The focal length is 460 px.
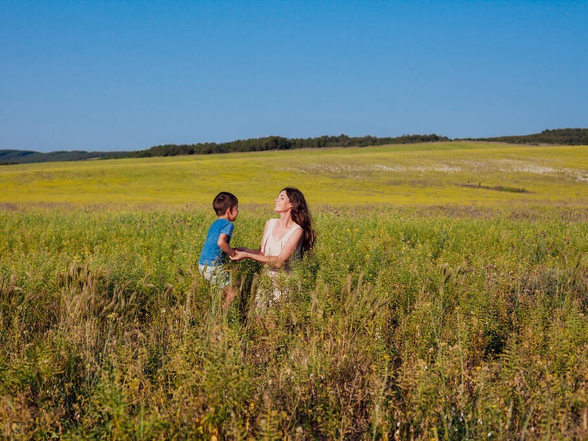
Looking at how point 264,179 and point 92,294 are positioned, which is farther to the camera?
point 264,179

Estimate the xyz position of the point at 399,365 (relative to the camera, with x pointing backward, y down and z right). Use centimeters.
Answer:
(-332, 104, 76)

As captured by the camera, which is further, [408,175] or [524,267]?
[408,175]

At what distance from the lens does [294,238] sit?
198 inches

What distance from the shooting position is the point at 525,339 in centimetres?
344

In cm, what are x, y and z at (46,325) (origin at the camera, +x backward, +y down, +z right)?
(-389, 89, -208)

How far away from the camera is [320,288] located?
4.07 metres

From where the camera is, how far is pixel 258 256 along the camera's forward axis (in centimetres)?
475

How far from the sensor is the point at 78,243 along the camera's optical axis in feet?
28.1

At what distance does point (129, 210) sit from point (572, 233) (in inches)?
508

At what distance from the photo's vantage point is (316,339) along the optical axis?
329 cm

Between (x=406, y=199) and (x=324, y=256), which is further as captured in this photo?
(x=406, y=199)

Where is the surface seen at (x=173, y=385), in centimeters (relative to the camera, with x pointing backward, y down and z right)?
(-279, 100, -73)

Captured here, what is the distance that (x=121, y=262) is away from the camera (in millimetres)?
5117

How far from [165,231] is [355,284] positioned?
6.04 meters

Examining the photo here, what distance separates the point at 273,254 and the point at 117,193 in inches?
1120

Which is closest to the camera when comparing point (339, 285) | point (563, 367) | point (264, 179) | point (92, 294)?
point (563, 367)

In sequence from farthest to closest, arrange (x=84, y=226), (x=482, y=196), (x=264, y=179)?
(x=264, y=179)
(x=482, y=196)
(x=84, y=226)

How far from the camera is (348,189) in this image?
33.3 meters

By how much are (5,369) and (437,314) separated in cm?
298

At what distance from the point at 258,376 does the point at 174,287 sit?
1857 millimetres

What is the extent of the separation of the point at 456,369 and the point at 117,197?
27.6 metres

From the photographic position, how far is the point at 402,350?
338 centimetres
